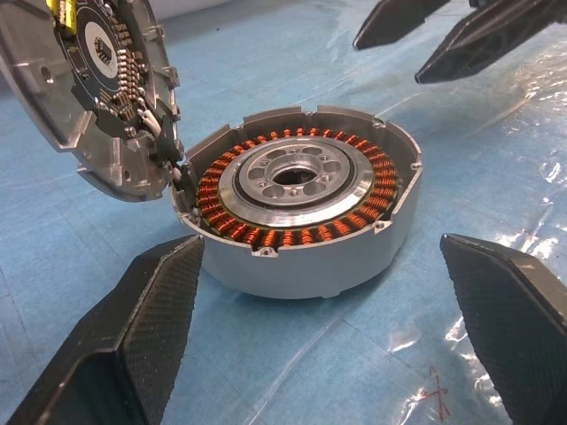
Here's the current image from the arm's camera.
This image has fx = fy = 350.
(1) Is the point at (x=386, y=59) more in the foreground than the circuit board at pixel (x=97, y=62)? Return a boolean.
Solution: false
(2) Is the point at (x=391, y=351) more in the foreground than the point at (x=220, y=88)? Return a boolean.
Solution: true
(3) Is the point at (x=472, y=382) more in the foreground than the point at (x=193, y=129)? Return a boolean.
Solution: true
(4) Is the point at (x=306, y=224) more in the foreground than the point at (x=249, y=177)? Return a boolean.
Solution: true
